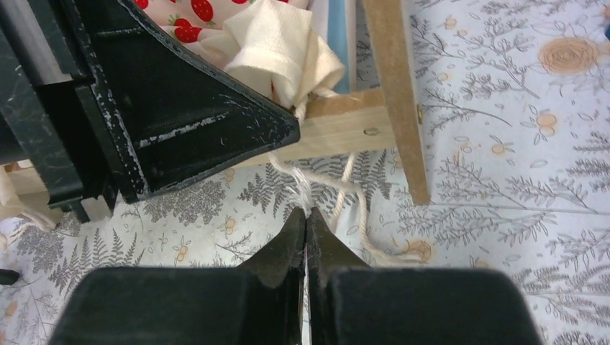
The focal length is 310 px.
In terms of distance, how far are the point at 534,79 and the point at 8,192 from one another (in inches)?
18.86

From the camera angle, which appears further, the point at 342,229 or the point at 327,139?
the point at 342,229

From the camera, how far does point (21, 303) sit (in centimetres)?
39.3

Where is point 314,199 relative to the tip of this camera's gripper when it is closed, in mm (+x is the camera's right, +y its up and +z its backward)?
(7, -4, -145)

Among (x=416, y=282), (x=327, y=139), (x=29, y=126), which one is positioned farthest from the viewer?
(x=327, y=139)

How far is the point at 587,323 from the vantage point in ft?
0.621

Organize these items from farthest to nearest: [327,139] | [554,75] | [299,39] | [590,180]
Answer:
[554,75] > [590,180] > [327,139] > [299,39]

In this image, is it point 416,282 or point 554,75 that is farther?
point 554,75

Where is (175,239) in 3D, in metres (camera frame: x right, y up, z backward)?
(-0.145, -0.070, -0.339)

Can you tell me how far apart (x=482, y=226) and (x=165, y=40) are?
23.5cm

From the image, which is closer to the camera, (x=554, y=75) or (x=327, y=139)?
(x=327, y=139)

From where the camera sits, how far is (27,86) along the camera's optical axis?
90mm

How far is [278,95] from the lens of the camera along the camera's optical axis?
0.168 m

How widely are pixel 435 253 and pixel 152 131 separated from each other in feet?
0.688

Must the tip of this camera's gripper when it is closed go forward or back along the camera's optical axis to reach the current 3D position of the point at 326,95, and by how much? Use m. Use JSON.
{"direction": "forward", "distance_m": 0.026}

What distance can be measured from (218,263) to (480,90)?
0.964ft

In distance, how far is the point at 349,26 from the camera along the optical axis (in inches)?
8.72

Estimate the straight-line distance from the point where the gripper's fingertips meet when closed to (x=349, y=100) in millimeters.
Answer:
68

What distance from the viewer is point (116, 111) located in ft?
0.372

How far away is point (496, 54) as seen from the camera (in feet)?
0.929

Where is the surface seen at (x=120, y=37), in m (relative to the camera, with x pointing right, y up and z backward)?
(-0.068, 0.050, -0.111)

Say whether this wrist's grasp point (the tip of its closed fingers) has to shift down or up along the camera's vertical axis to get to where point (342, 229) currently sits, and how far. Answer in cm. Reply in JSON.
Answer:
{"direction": "down", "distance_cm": 2.9}

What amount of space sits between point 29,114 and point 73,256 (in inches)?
15.27

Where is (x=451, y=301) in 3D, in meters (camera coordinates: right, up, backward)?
(0.014, -0.013, -0.031)

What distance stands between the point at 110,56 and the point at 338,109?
0.352ft

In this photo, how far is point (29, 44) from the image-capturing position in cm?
9.0

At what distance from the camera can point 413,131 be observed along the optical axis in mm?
153
